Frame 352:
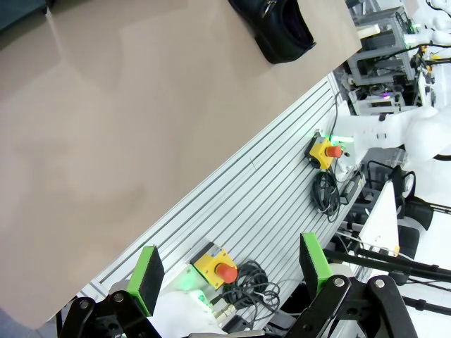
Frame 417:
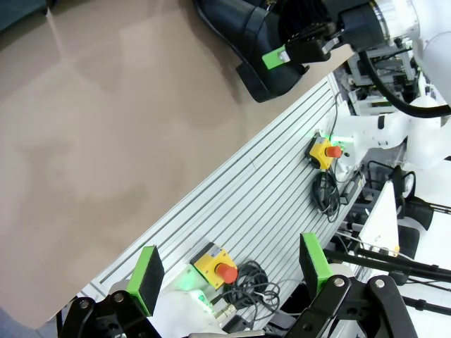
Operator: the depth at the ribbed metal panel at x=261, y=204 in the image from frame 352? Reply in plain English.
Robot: It's roughly 70.2cm from the lens.
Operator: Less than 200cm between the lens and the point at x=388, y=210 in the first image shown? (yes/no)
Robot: yes
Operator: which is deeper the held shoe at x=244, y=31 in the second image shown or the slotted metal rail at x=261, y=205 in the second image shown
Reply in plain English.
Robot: The slotted metal rail is deeper.
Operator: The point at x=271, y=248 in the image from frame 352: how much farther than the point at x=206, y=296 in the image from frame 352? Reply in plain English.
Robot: Looks like 14.6cm.
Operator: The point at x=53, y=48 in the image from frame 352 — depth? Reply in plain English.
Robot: Estimated at 26.2cm.
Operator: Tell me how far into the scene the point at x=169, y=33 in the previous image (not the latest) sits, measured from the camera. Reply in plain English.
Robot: Estimated at 36.3cm.
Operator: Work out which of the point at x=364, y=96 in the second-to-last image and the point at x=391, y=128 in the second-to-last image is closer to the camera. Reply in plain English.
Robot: The nearer one is the point at x=391, y=128 in the second-to-last image.
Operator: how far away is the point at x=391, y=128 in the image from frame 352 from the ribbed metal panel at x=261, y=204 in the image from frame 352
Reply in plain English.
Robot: Roughly 47.5cm in a straight line.
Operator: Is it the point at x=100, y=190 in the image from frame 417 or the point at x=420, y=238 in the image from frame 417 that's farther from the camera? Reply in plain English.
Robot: The point at x=420, y=238 in the image from frame 417, it's more distant.
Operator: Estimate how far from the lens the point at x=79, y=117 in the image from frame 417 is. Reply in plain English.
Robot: Maybe 30.1cm.
